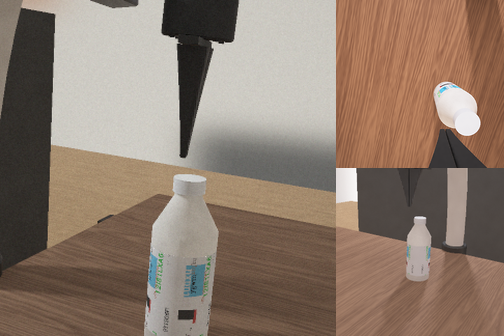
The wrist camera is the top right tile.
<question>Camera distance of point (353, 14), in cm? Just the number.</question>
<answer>29.2</answer>
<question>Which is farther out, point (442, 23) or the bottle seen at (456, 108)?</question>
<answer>point (442, 23)</answer>
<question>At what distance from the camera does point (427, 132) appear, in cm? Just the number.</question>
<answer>32.1</answer>
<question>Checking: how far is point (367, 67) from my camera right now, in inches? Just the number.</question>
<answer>12.1</answer>
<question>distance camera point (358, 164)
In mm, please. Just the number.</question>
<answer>342</answer>
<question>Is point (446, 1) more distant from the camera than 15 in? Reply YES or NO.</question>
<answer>NO</answer>
